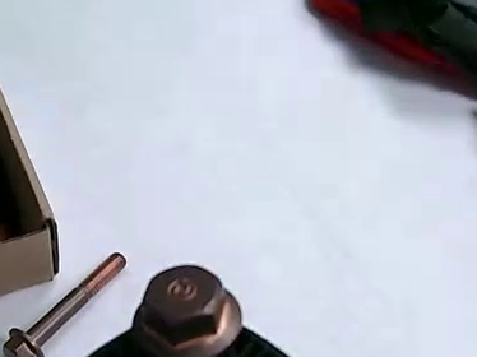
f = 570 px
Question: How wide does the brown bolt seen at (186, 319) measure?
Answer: 0.021 meters

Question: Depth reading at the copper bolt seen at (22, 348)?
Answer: 0.262 meters

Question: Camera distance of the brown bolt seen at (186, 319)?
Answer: 0.119 meters

